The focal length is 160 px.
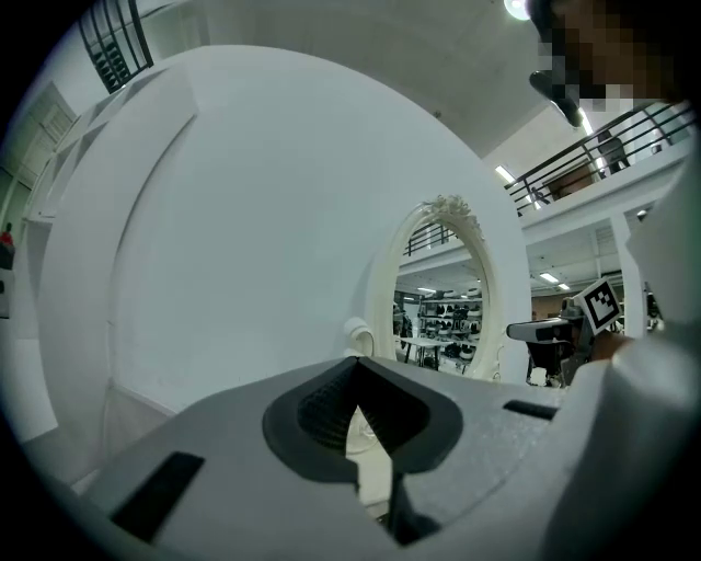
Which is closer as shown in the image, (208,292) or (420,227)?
(208,292)

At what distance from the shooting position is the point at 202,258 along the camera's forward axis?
1.070ft

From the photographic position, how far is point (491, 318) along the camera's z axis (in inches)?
20.04

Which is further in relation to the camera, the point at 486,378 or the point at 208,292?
the point at 486,378

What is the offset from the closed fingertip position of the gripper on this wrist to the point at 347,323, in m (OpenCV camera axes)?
(-0.020, 0.046, 0.243)

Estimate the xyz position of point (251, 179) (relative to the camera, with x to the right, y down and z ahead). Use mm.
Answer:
(-286, -280, 382)

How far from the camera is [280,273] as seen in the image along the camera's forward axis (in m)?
0.372

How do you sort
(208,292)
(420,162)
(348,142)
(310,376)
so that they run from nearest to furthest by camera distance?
(310,376) < (208,292) < (348,142) < (420,162)

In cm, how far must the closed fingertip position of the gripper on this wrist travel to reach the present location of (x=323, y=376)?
3.8

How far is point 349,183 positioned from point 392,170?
0.176 metres

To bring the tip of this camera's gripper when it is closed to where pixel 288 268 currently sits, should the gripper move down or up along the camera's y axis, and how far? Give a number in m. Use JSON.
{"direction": "up", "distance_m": 0.075}

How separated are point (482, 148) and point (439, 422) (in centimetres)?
522.8

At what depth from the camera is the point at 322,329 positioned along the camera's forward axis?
37.8cm

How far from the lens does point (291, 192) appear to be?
403 mm

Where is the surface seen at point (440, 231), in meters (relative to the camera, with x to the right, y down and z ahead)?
(0.288, -0.153, 0.496)

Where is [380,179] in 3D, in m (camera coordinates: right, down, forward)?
(0.088, -0.316, 0.477)

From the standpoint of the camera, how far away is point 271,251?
37.2cm

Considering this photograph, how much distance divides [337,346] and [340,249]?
0.242 m

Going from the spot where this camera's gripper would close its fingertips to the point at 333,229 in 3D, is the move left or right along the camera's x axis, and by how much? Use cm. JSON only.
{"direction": "left", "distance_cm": 5.9}

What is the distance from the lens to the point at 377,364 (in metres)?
0.095

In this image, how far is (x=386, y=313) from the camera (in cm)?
34.5

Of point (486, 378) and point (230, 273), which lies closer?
point (230, 273)

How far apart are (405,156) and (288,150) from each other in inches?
16.62

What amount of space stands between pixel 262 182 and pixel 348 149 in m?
0.299

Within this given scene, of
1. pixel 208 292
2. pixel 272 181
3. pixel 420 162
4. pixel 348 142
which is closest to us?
pixel 208 292

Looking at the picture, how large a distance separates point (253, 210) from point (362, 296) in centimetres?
35.8

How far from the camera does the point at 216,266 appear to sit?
0.334 meters
